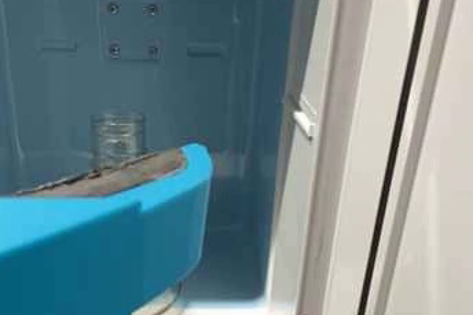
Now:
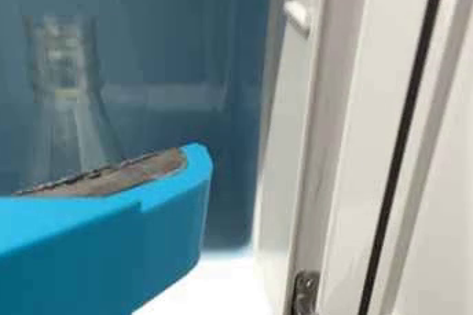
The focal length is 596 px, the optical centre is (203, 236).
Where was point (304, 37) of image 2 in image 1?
[308, 141]
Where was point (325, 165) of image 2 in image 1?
[324, 235]
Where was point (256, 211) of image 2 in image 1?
[269, 268]
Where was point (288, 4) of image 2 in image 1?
[297, 113]
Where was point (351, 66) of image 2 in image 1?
[343, 163]
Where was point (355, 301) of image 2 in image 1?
out of view
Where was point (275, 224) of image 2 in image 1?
[285, 280]
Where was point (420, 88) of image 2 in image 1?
[391, 184]
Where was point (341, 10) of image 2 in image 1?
[336, 123]
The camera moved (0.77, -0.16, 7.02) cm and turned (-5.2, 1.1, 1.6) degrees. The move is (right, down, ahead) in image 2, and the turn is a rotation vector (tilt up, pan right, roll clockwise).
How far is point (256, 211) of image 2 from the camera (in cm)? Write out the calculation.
Match in image 1: (269, 268)
Lens distortion: small
Corrected for the turn = (269, 268) rotated by (5.2, -1.1, -1.6) degrees = (258, 212)
Disparity in x = 258 − 256 = 2 px, too small to triangulate
Depth ≈ 34.6 cm
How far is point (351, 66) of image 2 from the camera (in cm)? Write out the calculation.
Match in image 1: (343, 163)
Lens distortion: small
Corrected for the turn = (343, 163) rotated by (5.2, -1.1, -1.6) degrees = (330, 104)
Disparity in y = 104 − 66 = 38 px
Pixels from centre = 104 − 236 = -132 px
Depth = (focal length × move down − pixels from centre × move ahead) / disparity = (596 × (-0.16) − (-132) × 7.02) / 38 = (-95.36 − (-926.64)) / 38 = 831.28 / 38 = 21.9 cm
